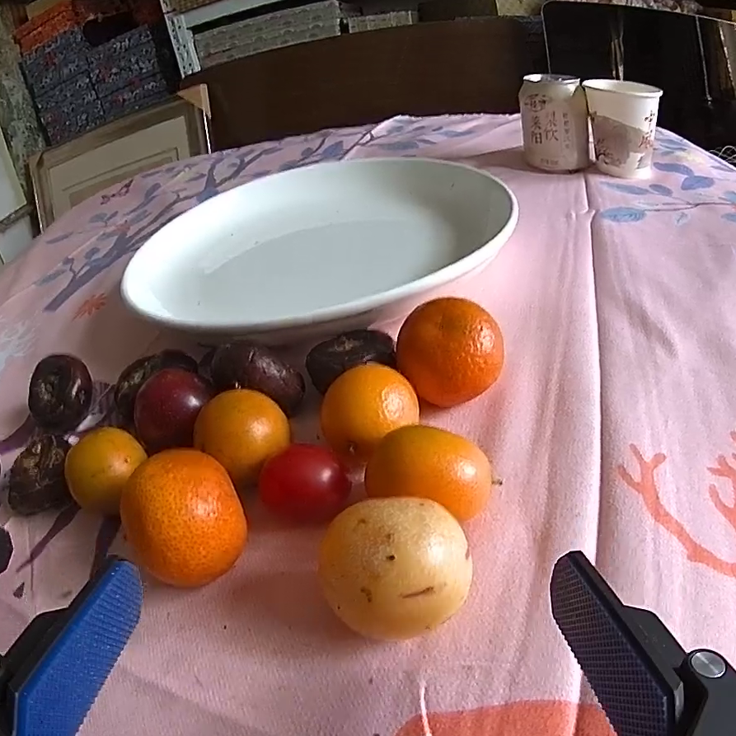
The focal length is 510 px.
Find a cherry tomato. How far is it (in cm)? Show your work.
Pixel: (305, 481)
Endpoints: (273, 514), (336, 457)
Span in the image = √((336 − 273)² + (514 − 457)²) = 85 px
True span ≈ 2.9 cm
Depth = focal length × true span / span in the image = 510 × 2.9 / 85 = 17.4 cm
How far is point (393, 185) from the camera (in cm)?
38.0
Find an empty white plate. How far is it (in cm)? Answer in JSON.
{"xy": [321, 254], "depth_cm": 33.3}
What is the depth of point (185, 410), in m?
0.199
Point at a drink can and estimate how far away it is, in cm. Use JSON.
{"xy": [552, 122], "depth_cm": 37.0}
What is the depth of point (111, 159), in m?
1.201
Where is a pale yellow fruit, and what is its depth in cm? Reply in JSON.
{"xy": [394, 566], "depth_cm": 12.2}
